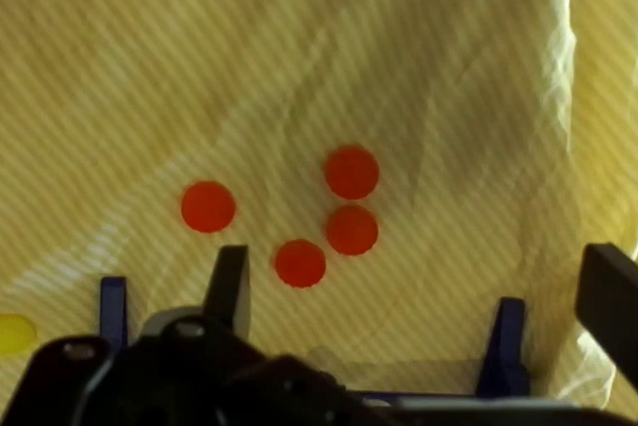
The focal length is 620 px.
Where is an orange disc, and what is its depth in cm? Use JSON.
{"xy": [353, 223], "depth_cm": 37.7}
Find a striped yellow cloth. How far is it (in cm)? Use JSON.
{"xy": [178, 32], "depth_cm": 32.8}
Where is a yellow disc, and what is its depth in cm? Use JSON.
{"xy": [7, 330], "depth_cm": 38.4}
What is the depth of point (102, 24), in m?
0.325
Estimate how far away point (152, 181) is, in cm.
35.7
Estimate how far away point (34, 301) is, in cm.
38.1
